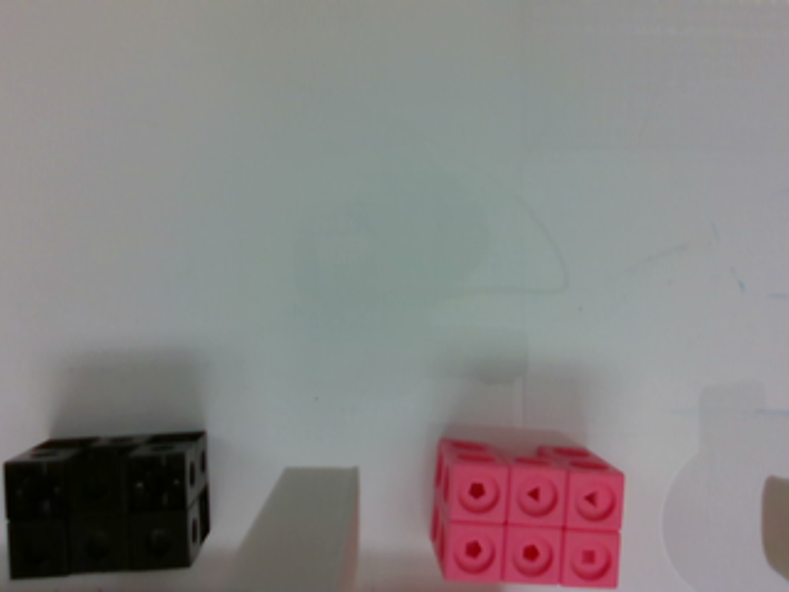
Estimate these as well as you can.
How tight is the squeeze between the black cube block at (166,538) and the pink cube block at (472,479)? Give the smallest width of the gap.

8.2 cm

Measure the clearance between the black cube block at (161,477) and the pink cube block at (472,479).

8.2 cm

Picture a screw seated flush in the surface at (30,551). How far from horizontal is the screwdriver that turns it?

84°

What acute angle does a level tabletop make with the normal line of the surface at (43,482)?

87°

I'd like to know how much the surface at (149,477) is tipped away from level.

2°

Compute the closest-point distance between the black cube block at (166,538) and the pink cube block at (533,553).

10.1 cm

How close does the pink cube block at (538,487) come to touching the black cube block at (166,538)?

10.3 cm

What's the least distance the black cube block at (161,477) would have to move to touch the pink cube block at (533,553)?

10.4 cm

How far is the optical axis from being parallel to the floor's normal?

4°

